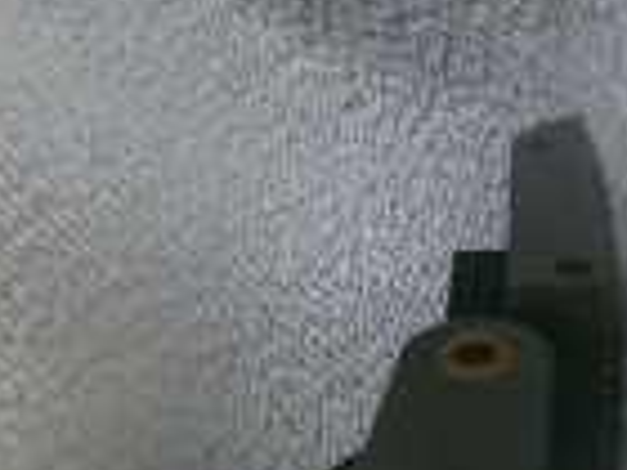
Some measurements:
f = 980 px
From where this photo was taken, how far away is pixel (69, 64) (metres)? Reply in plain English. Pixel (69, 64) sits 0.135 metres from the camera.
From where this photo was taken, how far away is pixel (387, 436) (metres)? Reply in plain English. Pixel (387, 436) sits 0.063 metres from the camera.
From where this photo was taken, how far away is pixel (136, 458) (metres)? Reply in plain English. Pixel (136, 458) sits 0.106 metres from the camera.
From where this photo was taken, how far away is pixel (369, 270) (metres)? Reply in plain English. Pixel (369, 270) sits 0.106 metres from the camera.
